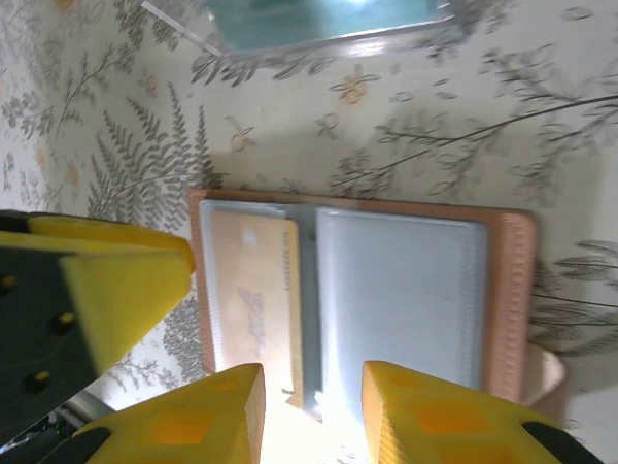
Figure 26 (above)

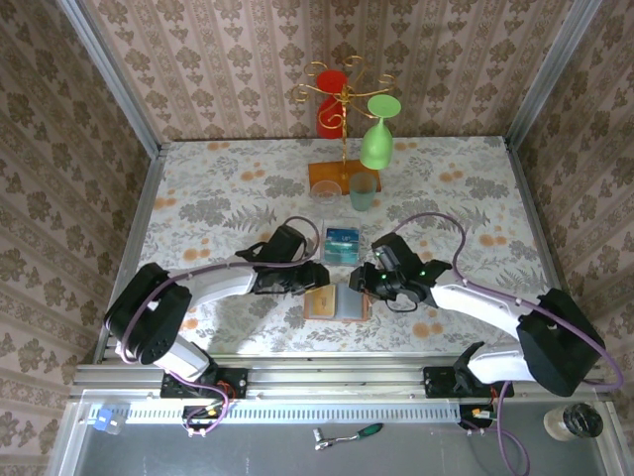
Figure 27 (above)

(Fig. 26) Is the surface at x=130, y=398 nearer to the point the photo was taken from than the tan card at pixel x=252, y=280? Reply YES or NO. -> NO.
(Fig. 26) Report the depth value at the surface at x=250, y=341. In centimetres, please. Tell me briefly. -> 19 cm.
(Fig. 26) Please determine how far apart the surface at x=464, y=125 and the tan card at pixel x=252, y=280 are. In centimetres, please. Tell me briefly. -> approx 11 cm
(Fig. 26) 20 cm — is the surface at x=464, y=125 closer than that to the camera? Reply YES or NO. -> YES.
